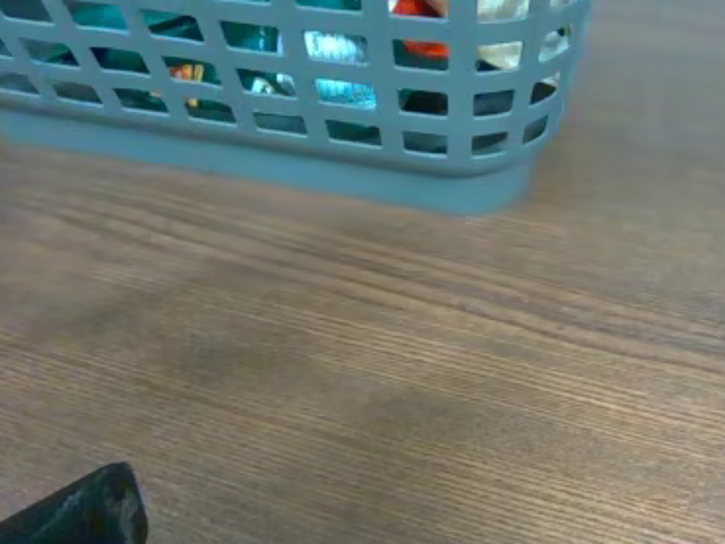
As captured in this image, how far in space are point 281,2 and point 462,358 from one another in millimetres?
162

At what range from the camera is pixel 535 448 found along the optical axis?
0.793 ft

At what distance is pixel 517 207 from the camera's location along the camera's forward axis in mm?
333

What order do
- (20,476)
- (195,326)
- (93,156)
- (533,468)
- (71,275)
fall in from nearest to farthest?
(533,468) → (20,476) → (195,326) → (71,275) → (93,156)

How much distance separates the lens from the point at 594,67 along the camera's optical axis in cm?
41.8

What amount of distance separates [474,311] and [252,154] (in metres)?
0.150

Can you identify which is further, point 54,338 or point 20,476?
point 54,338

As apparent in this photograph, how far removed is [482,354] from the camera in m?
0.273

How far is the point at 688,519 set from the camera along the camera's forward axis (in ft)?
0.706

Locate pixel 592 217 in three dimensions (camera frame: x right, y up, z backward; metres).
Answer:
(0.121, 0.029, -0.322)

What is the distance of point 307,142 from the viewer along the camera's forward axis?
0.319m

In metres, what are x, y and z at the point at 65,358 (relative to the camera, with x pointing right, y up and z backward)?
(-0.127, -0.037, -0.298)

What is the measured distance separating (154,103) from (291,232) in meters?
0.095

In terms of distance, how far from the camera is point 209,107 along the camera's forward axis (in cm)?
32.9

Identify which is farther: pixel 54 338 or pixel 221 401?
pixel 54 338

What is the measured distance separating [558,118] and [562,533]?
0.186 meters

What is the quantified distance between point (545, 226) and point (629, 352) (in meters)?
0.084

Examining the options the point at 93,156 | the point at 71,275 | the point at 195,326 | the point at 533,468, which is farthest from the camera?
the point at 93,156

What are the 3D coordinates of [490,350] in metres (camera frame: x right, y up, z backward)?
(0.056, -0.034, -0.275)

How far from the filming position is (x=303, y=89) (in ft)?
0.946

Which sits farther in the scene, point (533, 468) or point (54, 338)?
point (54, 338)

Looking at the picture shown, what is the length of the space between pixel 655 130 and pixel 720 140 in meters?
0.039

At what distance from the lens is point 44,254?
34.4 cm
